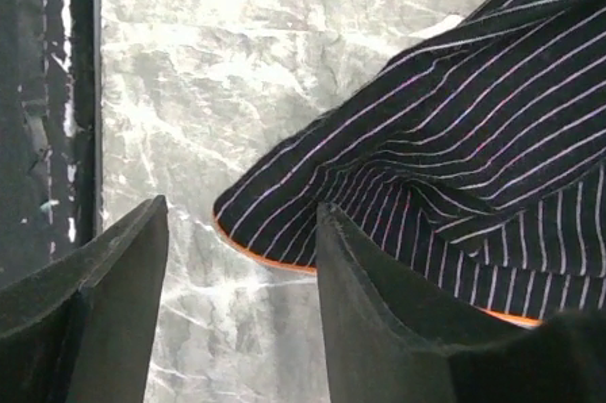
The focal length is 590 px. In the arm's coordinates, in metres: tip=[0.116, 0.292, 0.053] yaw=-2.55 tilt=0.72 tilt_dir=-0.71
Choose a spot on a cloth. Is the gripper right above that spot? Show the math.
Cloth: pixel (571, 157)
Going straight down, the gripper lands at: (244, 207)
Gap right in the image ~ 0.080 m
Gap up in the image ~ 0.016 m
Image right, in the arm's axes = (cos(yaw), sin(yaw)) = (cos(-2.55), sin(-2.55)) = (-0.830, -0.558)
Image up, in the arm's axes = (-sin(yaw), cos(yaw)) = (0.558, -0.830)
Move = gap right * image right + gap up * image up = 0.080 * (-0.830, -0.558) + 0.016 * (0.558, -0.830) = (-0.057, -0.058) m
Goal = tip + move = (0.116, 0.292) + (-0.057, -0.058) = (0.059, 0.234) m
Distance to move = sqrt((-0.057)**2 + (-0.058)**2) = 0.081 m
Lined up (within 0.02 m)? 0.081 >= 0.02, so no
